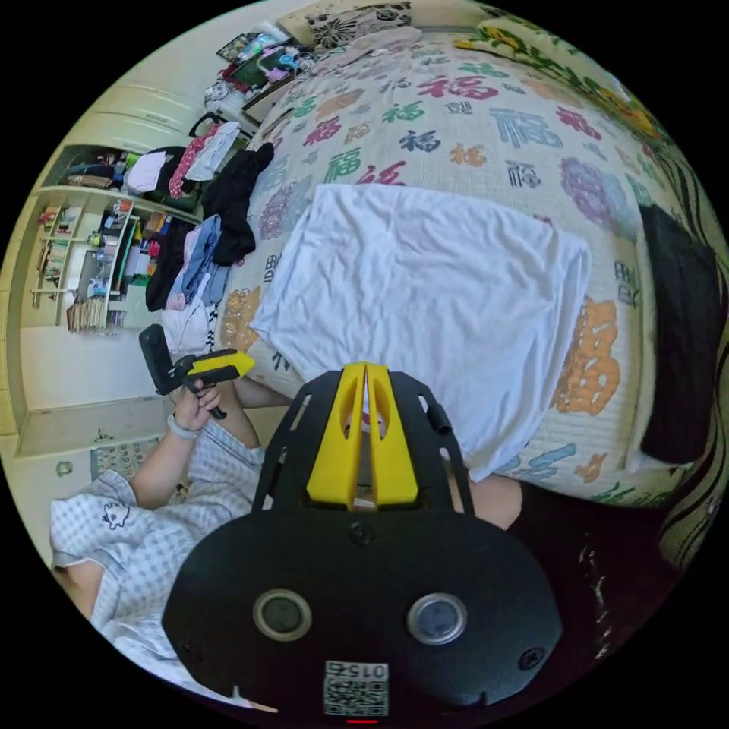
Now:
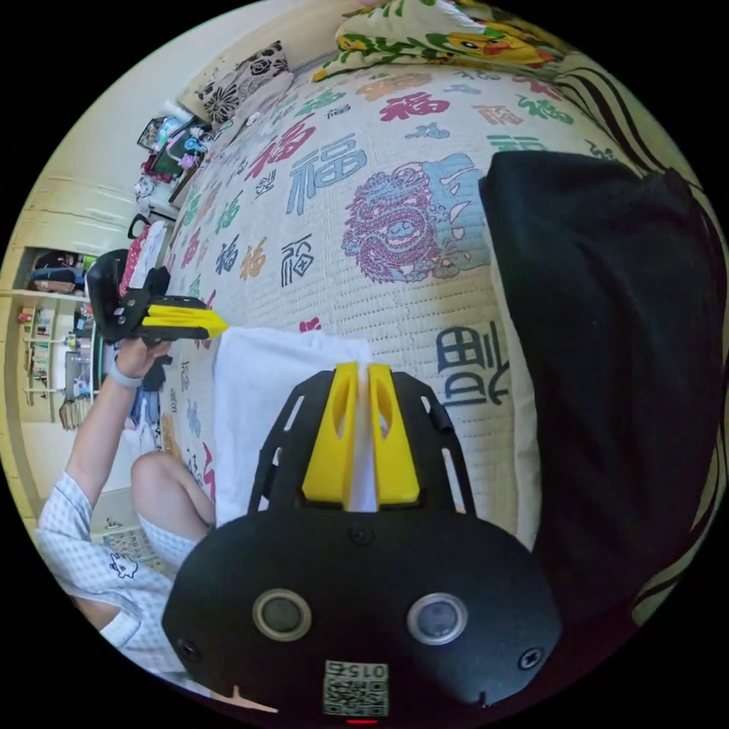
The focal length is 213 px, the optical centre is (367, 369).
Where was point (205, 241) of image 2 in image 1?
[361, 125]
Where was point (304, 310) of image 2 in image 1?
[537, 211]
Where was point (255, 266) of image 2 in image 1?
[474, 162]
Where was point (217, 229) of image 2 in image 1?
[388, 120]
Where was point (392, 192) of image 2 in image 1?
[586, 178]
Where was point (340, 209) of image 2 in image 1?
[554, 167]
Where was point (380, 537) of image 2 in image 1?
on the gripper
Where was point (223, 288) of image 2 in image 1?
[421, 164]
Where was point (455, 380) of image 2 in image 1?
[620, 287]
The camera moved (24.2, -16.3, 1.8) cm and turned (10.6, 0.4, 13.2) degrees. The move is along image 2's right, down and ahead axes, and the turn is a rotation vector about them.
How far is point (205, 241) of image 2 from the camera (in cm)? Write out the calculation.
Match in image 1: (361, 125)
Lens distortion: too large to triangulate
Depth by eye ≈ 35.3 cm
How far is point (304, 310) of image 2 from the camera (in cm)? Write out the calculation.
Match in image 1: (537, 211)
Lens distortion: too large to triangulate
Depth by eye ≈ 20.7 cm
